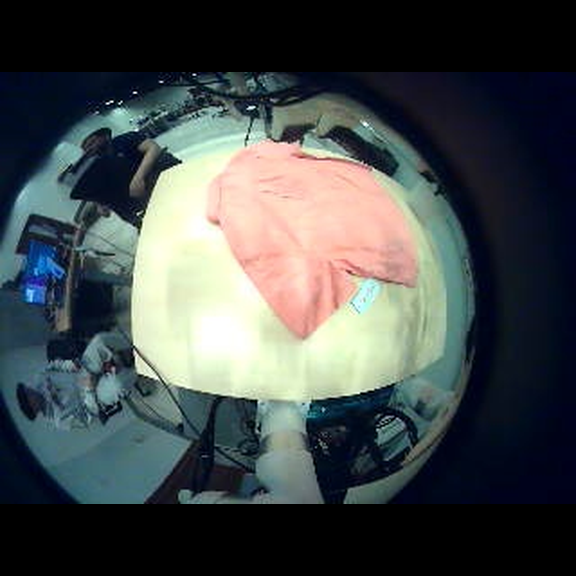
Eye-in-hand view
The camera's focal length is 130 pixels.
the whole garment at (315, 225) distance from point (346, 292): 0.15 m
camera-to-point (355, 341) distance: 0.22 m
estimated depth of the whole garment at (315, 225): 0.22 m
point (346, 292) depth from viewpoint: 0.21 m
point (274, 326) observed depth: 0.26 m
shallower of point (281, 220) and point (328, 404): Point (281, 220)
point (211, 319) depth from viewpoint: 0.28 m
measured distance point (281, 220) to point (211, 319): 0.26 m
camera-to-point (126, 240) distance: 1.37 m
